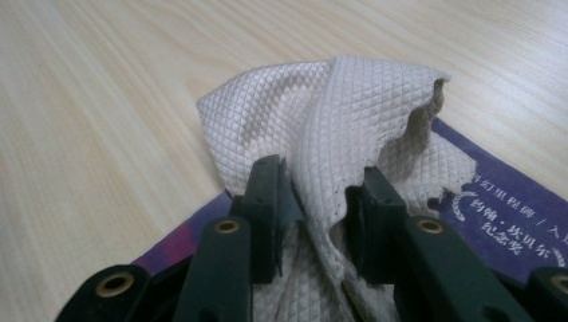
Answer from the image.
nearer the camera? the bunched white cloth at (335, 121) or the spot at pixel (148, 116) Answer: the bunched white cloth at (335, 121)
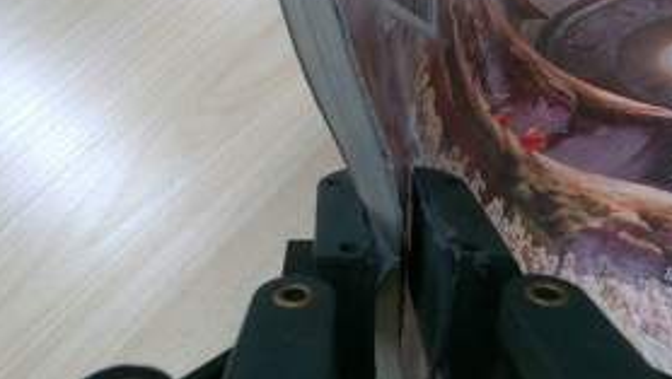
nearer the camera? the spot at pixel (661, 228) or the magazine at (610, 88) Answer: the spot at pixel (661, 228)
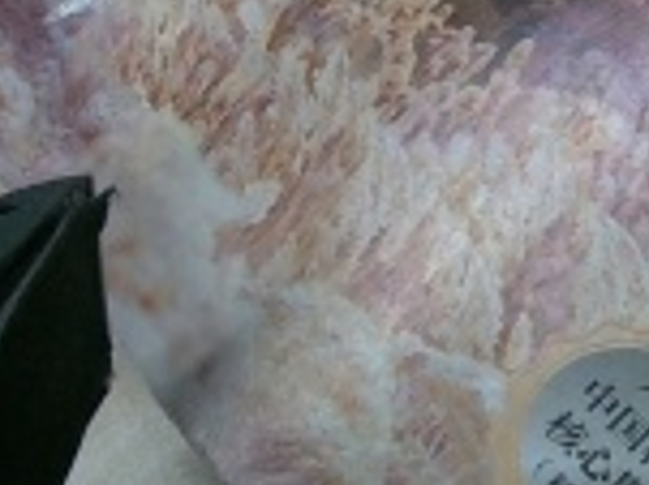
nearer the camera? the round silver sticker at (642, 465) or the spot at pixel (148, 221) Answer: the round silver sticker at (642, 465)
